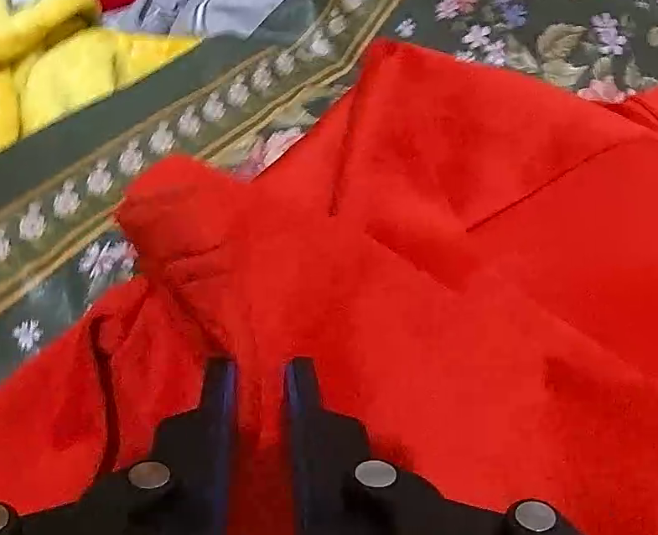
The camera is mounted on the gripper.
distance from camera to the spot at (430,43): 297 mm.
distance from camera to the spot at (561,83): 296 mm.
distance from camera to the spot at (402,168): 218 mm.
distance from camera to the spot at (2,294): 166 mm.
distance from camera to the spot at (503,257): 211 mm.
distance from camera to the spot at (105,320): 159 mm.
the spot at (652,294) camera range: 189 mm.
